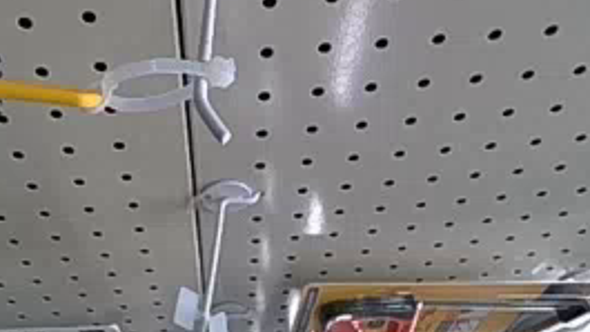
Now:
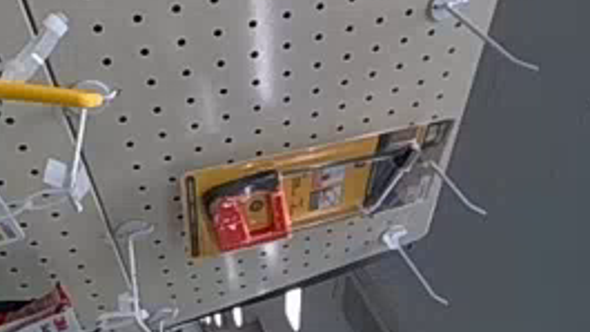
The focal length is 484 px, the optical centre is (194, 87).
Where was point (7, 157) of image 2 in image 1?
[122, 239]
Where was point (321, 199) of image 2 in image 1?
[452, 328]
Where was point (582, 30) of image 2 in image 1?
out of view
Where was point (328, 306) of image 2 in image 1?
out of view
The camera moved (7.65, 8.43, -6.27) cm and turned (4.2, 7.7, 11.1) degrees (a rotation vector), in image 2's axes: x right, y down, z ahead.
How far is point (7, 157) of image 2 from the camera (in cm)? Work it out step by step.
Same point in image 1: (122, 239)
Lens distortion: small
With the camera's turn undone = (122, 239) rotated by (-4.2, -7.7, -11.1) degrees = (87, 302)
Shift in y = 302 - 157 = 145 px
Pixels from centre = 302 - 87 = 215 px
Depth = (focal length × move down - pixels from centre × move ahead) / shift = (484 × 8.43 - 215 × (-6.27)) / 145 = (4080.12 - (-1348.05)) / 145 = 5428.17 / 145 = 37.4 cm
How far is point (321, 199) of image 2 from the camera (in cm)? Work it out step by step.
Same point in image 1: (452, 328)
Lens distortion: small
With the camera's turn undone = (452, 328) rotated by (-4.2, -7.7, -11.1) degrees = (424, 309)
Shift in y = 309 - 199 = 110 px
Pixels from centre = 309 - 87 = 222 px
Depth = (focal length × move down - pixels from centre × move ahead) / shift = (484 × 8.43 - 222 × (-6.27)) / 110 = (4080.12 - (-1391.94)) / 110 = 5472.06 / 110 = 49.7 cm
